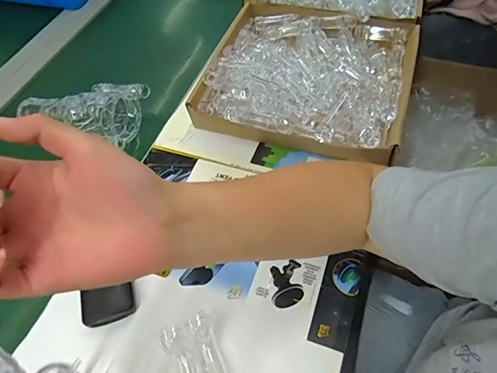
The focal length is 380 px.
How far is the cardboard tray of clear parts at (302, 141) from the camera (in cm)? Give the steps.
Edge pixels: (195, 85), (406, 113)
Actual size ~ 34.0 cm
Size in the image = sqrt((406 - 195)**2 + (113 - 85)**2) = 213 px
Distance = focal length * actual size / size in the image = 380 * 34.0 / 213 = 60.7 cm
